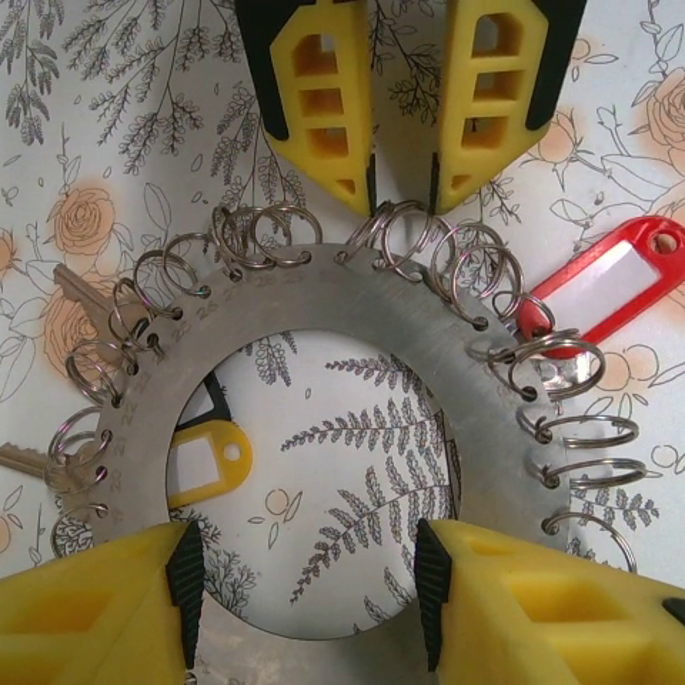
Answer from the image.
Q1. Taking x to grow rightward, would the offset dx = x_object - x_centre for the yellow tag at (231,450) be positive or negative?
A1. negative

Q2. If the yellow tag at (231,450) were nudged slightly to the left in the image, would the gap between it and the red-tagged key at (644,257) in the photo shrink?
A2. no

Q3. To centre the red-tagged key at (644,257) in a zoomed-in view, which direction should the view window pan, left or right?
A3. right

